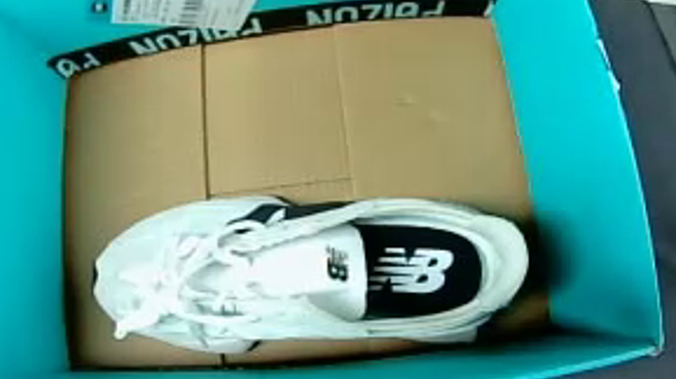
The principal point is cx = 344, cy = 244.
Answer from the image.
quick one: x, y, z of the shoe from the camera in cm? axes x forward, y left, z up.
(28.8, 7.9, -1.9)
Can you work out the 3D position of the black insole relative to the camera? Please use x forward, y left, z up and give the numbers in cm.
(31.8, -4.6, -1.7)
